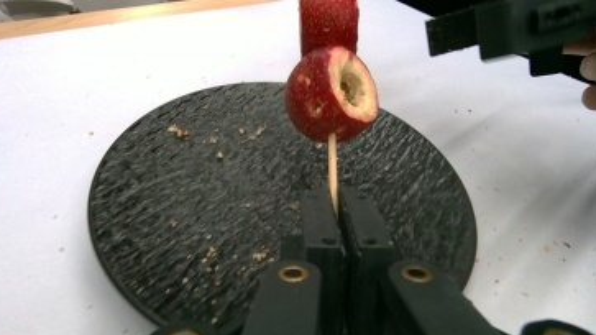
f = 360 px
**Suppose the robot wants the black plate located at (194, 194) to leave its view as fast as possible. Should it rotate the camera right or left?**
right

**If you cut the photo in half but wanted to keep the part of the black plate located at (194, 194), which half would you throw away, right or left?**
right

